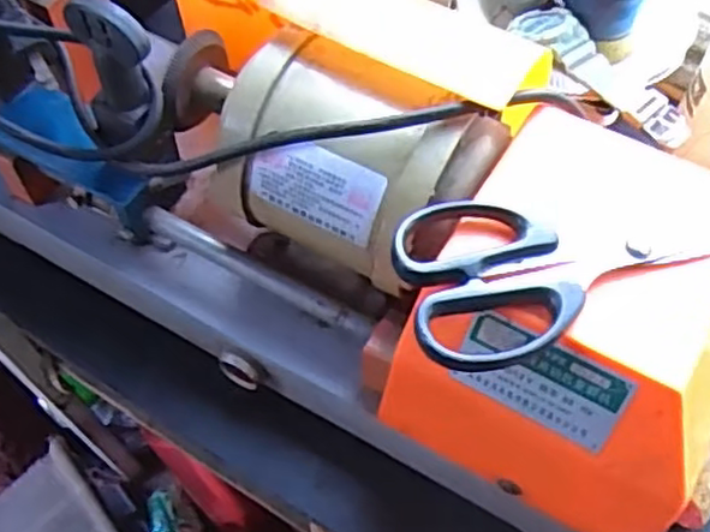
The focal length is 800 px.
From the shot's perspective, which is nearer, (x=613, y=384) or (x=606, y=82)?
(x=613, y=384)

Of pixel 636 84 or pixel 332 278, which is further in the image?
pixel 636 84

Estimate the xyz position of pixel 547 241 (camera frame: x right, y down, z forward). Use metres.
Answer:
(0.076, -0.010, 0.318)

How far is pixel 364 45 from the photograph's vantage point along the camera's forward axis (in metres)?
0.353

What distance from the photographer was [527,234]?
1.050 ft

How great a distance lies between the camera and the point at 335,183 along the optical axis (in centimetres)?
35.5

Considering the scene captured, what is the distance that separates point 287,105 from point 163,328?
0.549 ft

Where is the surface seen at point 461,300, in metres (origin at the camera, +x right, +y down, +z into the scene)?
(0.041, 0.013, 0.304)

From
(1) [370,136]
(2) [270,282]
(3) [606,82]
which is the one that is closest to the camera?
(1) [370,136]

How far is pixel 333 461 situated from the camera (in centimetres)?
44.5

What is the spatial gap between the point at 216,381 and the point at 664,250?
0.254 meters

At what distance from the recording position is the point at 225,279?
17.40 inches

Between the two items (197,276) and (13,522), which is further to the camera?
(13,522)

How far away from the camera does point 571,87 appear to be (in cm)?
47.1

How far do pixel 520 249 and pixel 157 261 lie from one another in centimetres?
22.5

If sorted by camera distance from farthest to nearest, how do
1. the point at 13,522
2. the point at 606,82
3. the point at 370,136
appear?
1. the point at 13,522
2. the point at 606,82
3. the point at 370,136

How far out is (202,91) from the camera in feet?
1.381

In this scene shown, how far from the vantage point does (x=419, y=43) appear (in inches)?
13.80

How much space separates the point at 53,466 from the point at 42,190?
2.045 ft

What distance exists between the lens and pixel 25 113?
0.433 m

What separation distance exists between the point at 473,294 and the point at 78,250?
0.263 m

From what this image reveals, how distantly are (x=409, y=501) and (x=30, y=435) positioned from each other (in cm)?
88.9

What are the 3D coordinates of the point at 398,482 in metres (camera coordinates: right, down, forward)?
(0.023, 0.118, 0.435)
